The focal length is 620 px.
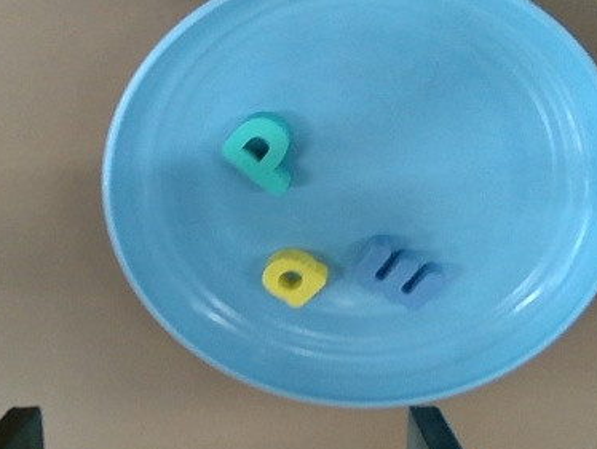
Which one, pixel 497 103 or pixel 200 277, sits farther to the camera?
pixel 200 277

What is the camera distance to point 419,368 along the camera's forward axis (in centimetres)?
28.6

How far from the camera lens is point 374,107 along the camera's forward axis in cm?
23.5

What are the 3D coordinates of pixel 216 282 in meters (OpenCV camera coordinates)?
(-0.037, 0.025, 0.276)

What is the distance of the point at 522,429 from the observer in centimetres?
32.9

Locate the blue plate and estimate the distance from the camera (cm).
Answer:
(549,83), 21.8 cm

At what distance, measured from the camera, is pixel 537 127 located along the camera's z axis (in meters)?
0.23

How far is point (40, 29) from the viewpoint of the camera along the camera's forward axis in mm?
231

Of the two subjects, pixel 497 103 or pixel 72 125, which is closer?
pixel 497 103

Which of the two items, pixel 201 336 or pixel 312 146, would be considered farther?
pixel 201 336

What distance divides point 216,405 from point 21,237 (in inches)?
5.30

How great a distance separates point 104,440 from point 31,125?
7.69 inches

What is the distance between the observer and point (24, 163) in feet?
0.86

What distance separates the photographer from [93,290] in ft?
0.98

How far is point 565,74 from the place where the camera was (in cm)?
21.1

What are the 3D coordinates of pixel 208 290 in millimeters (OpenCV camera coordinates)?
(-40, 29, 276)

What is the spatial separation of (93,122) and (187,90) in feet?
0.16

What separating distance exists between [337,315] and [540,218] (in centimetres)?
9.6
